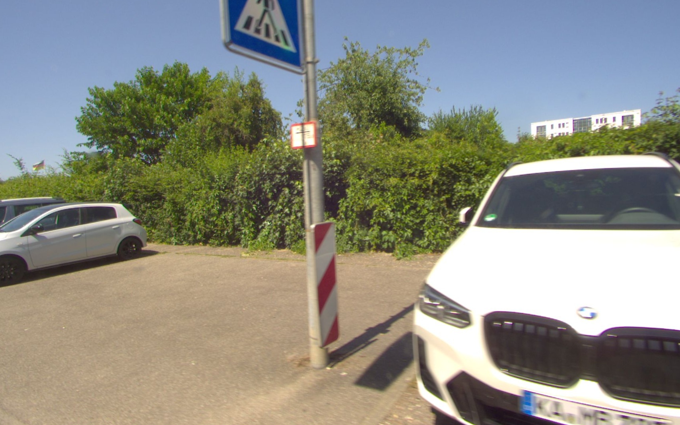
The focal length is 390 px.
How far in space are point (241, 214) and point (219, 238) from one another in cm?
109

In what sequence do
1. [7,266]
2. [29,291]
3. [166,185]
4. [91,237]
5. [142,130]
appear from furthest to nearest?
1. [142,130]
2. [166,185]
3. [91,237]
4. [7,266]
5. [29,291]

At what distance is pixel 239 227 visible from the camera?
1049 centimetres

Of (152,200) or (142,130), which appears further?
(142,130)

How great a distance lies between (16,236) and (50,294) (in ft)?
7.43

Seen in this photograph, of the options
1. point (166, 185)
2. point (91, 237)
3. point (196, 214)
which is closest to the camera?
point (91, 237)

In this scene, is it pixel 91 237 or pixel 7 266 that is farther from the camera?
pixel 91 237

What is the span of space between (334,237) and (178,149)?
1665cm

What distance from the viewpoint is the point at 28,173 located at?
1949 centimetres

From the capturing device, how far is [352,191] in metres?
9.11

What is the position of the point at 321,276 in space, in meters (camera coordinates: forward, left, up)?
(6.61, 0.32, -1.05)

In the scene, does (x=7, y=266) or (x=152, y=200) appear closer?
(x=7, y=266)

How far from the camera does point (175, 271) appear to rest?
7757 mm

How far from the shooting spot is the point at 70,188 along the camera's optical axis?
605 inches

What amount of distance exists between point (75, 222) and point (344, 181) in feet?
20.7

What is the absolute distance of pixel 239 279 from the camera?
6.79 meters

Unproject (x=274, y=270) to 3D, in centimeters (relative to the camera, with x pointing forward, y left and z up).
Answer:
(736, 124, -105)

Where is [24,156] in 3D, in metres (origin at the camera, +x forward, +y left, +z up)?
(19.73, 16.16, 2.76)

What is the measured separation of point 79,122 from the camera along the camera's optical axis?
24.5 meters

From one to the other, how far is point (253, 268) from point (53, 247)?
450 cm

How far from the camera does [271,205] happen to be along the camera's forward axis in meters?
10.4

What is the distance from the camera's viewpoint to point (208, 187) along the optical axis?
10.6 m

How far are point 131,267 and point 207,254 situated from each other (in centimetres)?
169
